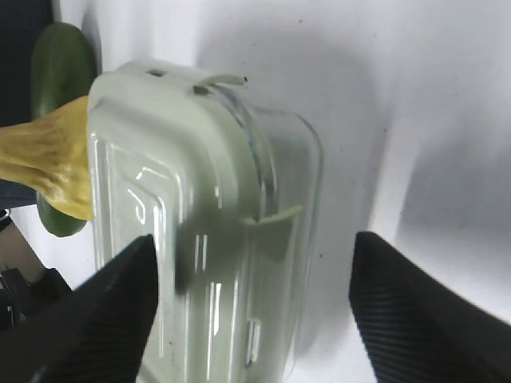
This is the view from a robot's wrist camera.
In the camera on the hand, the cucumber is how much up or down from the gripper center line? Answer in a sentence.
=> In the eye-in-hand camera, the up/down gap between the gripper's aim and the cucumber is 2.7 cm up.
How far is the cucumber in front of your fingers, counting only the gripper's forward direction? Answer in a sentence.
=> The remaining forward travel before the fingers are even with the cucumber is 17.8 cm.
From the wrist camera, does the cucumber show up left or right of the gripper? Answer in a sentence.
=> The side of the gripper that the cucumber is on is the left.
